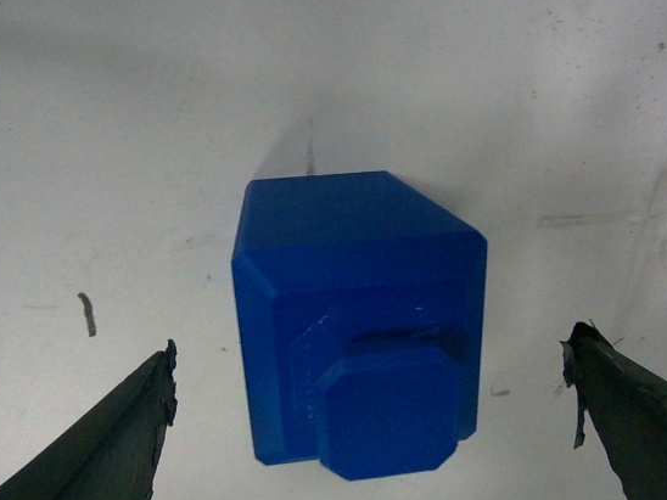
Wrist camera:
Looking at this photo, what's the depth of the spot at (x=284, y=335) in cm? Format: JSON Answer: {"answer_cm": 8.2}
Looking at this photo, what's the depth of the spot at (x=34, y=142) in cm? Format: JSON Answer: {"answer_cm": 13.5}
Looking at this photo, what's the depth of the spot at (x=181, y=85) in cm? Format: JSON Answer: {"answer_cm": 13.6}
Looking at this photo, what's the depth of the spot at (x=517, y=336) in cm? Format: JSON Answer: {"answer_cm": 17.9}
